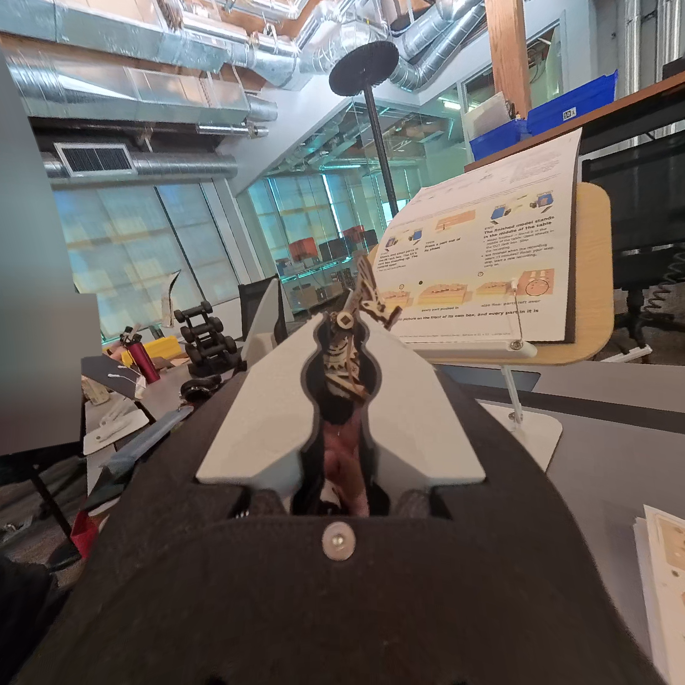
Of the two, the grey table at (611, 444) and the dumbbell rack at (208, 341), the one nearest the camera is the grey table.
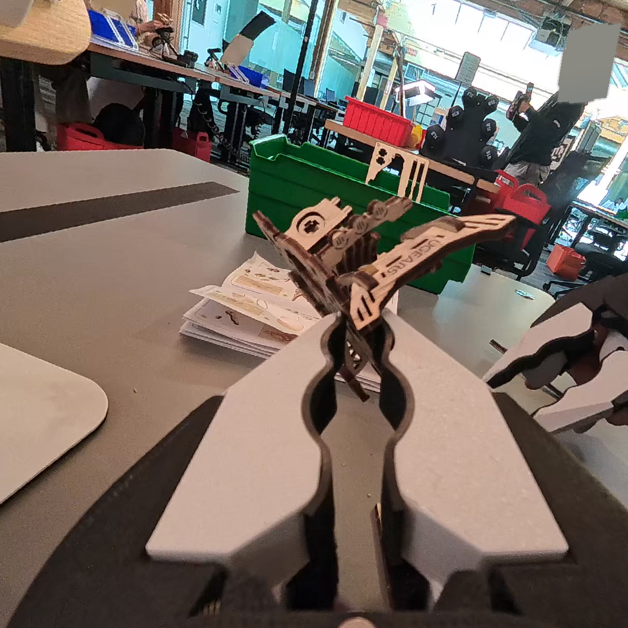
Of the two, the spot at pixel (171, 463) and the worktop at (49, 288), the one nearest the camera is the spot at pixel (171, 463).
